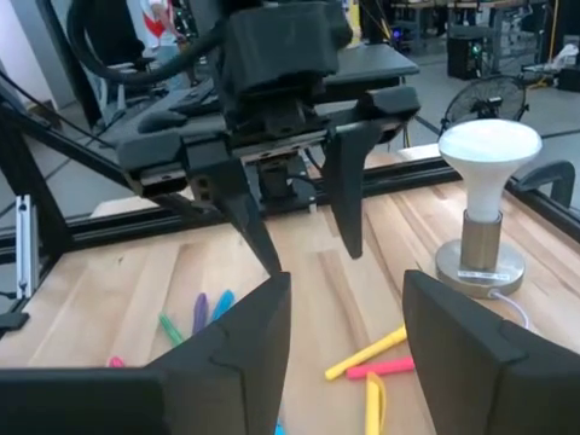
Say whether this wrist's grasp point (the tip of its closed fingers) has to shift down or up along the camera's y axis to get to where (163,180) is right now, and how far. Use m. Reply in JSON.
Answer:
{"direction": "up", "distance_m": 0.041}

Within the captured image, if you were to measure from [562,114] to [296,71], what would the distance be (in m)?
3.85

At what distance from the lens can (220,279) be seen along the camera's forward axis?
52.2 cm

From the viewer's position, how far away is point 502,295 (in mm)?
404

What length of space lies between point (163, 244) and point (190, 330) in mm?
216

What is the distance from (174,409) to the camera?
0.117 ft

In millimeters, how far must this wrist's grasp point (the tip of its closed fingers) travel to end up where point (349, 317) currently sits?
331

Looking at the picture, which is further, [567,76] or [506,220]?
[567,76]

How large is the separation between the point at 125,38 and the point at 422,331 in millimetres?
4919

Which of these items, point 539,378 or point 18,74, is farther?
point 18,74

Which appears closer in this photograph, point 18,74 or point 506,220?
point 506,220

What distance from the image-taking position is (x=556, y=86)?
3.79 metres

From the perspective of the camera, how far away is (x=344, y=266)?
1.646 feet

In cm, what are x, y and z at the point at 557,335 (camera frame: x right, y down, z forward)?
(25.6, 11.3, 35.5)

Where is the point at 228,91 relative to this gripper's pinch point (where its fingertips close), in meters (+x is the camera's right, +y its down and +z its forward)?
(-0.052, -0.092, 0.121)

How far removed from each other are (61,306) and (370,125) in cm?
48.6

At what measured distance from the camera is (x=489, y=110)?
2.51 m

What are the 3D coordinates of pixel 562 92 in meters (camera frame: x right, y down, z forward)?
(2.672, -1.227, 3.658)

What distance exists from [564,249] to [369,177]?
1.063 ft

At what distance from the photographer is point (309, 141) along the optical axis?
24.8 cm

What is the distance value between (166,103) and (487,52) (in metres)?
4.53

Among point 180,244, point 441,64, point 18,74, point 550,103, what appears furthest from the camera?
point 441,64

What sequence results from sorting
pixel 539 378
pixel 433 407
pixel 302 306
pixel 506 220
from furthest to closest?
pixel 506 220 > pixel 302 306 > pixel 433 407 > pixel 539 378

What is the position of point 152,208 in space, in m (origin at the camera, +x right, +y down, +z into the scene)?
(-0.238, -0.016, 0.697)

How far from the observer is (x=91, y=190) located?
9.950 feet

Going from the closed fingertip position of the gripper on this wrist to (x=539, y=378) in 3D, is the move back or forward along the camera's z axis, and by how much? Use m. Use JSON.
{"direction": "back", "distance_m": 0.055}

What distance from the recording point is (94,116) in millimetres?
4417
